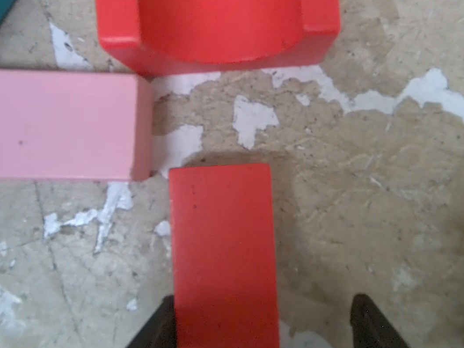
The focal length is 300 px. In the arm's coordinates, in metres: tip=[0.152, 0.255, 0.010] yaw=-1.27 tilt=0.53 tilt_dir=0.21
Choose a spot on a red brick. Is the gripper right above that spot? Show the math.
Red brick: pixel (226, 275)
Where the gripper would land: (262, 314)
Error right in the picture: about -0.011 m
Error up in the picture: about 0.015 m
Picture right, in the arm's axes = (cos(yaw), sin(yaw)) = (cos(-1.27), sin(-1.27)) = (0.296, -0.955)
Picture up, in the arm's axes = (-sin(yaw), cos(yaw)) = (0.955, 0.296)
Move = error right * picture right + error up * picture up = -0.011 * (0.296, -0.955) + 0.015 * (0.955, 0.296) = (0.011, 0.015) m
Goal = tip + move = (0.152, 0.255) + (0.011, 0.015) = (0.163, 0.270) m
Length of the move = sqrt(0.011^2 + 0.015^2) = 0.019 m
Lined up (within 0.02 m)? 0.019 < 0.02, so yes
